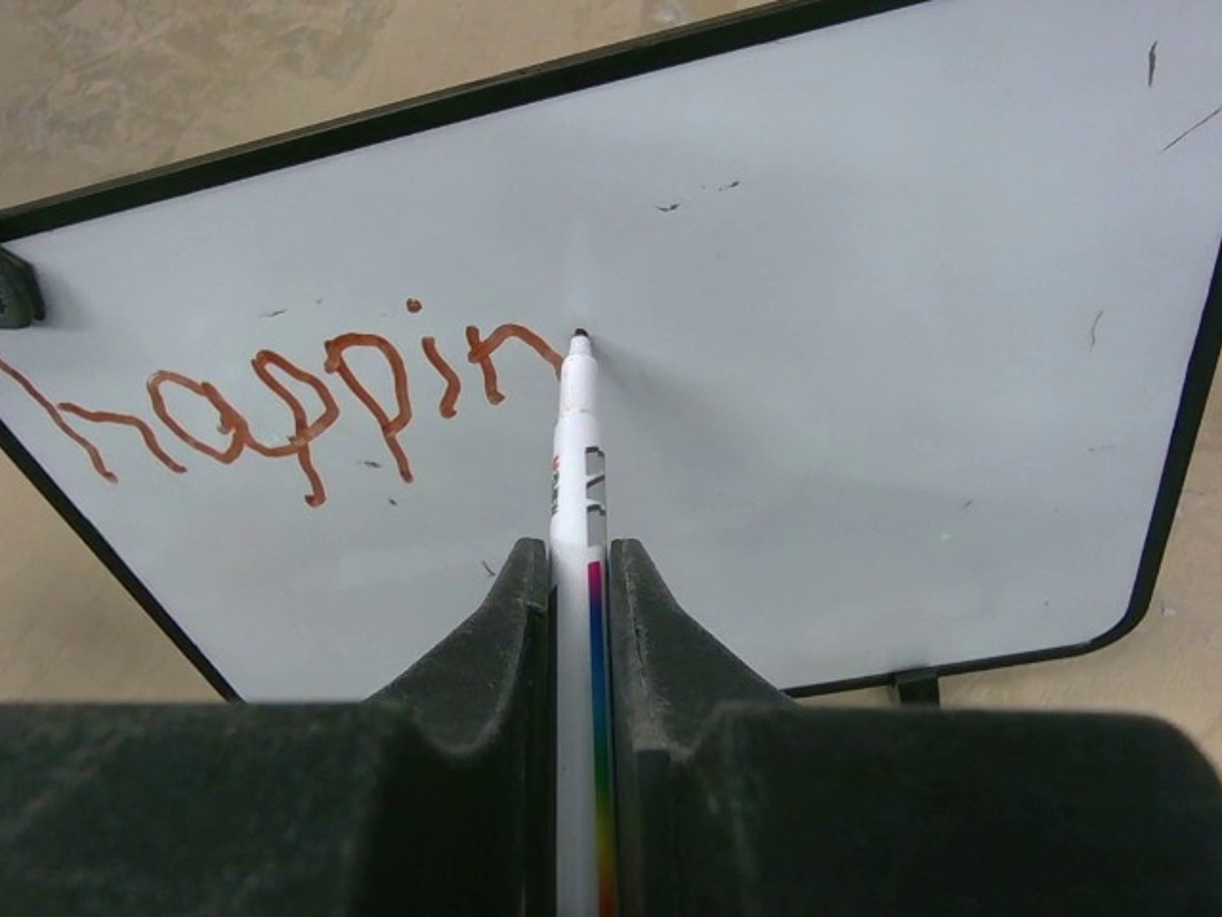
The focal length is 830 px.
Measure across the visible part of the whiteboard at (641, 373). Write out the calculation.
True size ≈ 29.4 cm
Endpoints: (27, 456), (1208, 298)
Apparent size = √((1208 - 27)² + (456 - 298)²) = 1192 px
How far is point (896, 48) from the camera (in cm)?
15.5
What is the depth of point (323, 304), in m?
0.190
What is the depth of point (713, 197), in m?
0.173
